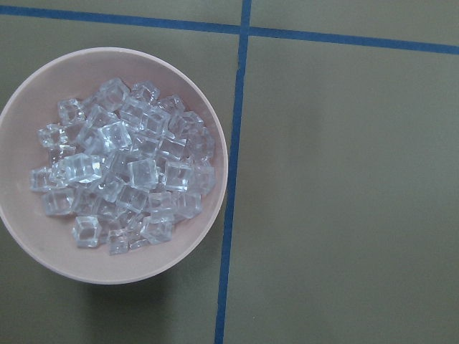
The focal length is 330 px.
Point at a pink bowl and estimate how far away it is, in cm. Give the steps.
Pixel: (75, 74)
Endpoints: (113, 47), (113, 283)
Apparent span = 283 - 47 = 236 px
Actual span ≈ 20.0 cm
Depth = focal length · actual span / apparent span = 330 · 20.0 / 236 = 28.0 cm
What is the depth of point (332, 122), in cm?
38.2
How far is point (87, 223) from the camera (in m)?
0.330
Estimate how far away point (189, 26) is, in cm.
37.7
